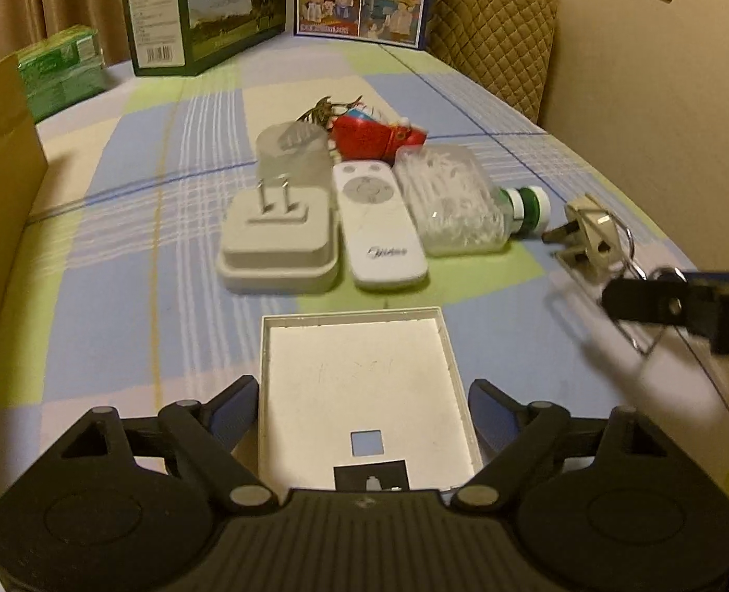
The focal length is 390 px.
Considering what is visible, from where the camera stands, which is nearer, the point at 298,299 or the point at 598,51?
the point at 298,299

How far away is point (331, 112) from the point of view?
32.3 cm

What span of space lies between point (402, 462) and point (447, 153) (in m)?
0.204

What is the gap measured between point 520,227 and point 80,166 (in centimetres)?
37.6

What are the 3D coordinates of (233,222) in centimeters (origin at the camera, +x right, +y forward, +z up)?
(-6.8, 19.3, 3.8)

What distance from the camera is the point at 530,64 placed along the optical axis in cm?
70.8

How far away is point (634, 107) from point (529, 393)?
0.814 metres

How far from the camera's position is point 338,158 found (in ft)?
0.951

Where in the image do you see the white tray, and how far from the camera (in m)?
[358, 374], 0.169 m

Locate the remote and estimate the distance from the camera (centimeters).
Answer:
(377, 224), 21.6 centimeters

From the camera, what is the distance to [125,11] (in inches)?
13.76

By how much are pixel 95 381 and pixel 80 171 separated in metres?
0.234

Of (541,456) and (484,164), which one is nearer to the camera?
(541,456)

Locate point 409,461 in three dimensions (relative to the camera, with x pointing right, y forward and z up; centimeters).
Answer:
(1.7, 14.1, -6.4)

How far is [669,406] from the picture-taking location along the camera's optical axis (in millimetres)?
163

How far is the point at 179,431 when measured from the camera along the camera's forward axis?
8.0cm

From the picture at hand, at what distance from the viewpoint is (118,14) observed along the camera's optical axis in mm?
909

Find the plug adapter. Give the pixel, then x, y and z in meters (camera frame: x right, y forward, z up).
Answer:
(276, 244), at (-0.043, 0.185, 0.025)

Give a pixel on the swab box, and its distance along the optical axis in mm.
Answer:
(448, 200), 222 mm

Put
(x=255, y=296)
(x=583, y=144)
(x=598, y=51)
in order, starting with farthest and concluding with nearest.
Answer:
(x=583, y=144), (x=598, y=51), (x=255, y=296)

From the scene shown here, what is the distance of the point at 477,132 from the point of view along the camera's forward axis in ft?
1.136
